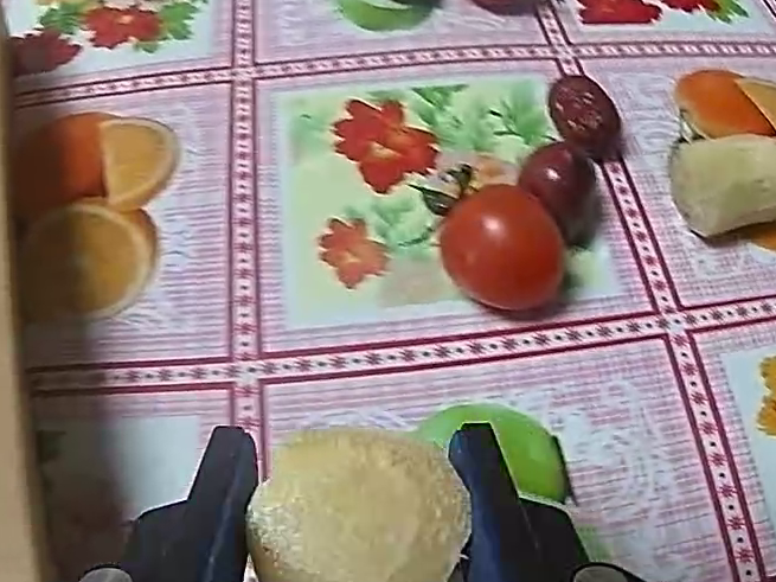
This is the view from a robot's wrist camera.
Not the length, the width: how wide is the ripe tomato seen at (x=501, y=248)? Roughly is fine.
4 cm
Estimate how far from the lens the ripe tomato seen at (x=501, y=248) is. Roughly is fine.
18 cm
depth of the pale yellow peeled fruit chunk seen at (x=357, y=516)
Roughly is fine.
10 cm
